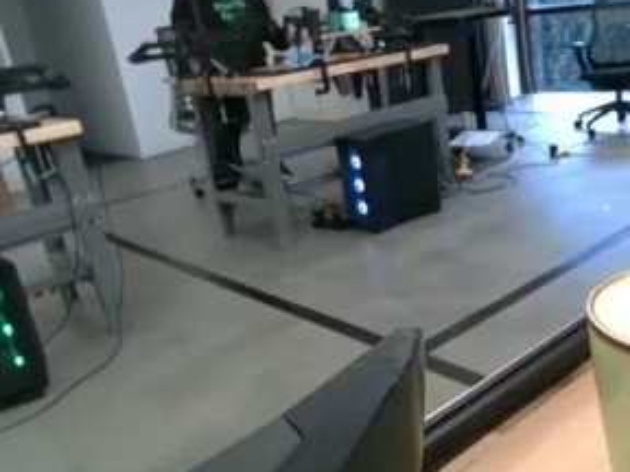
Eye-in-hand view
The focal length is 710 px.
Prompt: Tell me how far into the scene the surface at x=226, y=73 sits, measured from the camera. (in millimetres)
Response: 3449 mm

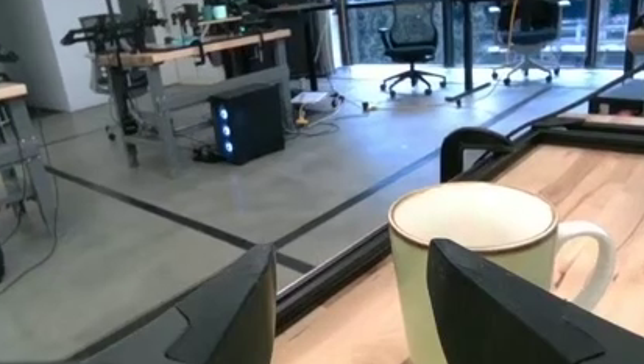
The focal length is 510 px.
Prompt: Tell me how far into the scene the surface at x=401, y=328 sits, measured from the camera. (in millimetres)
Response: 387 mm

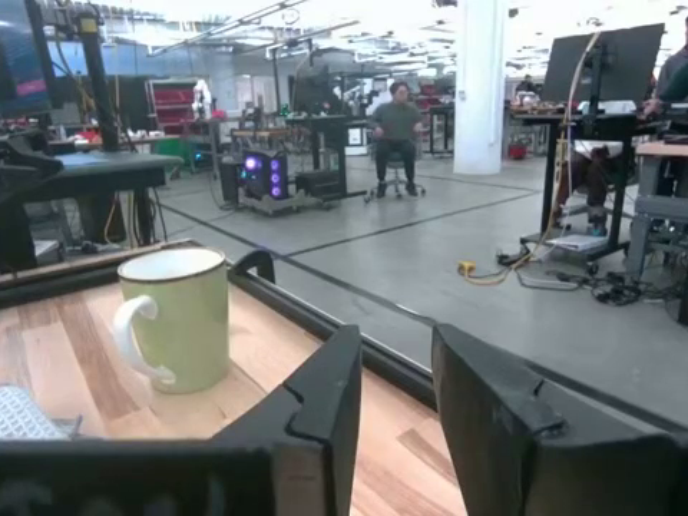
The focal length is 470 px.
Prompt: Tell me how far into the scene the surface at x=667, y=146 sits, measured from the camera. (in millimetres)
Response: 2193 mm

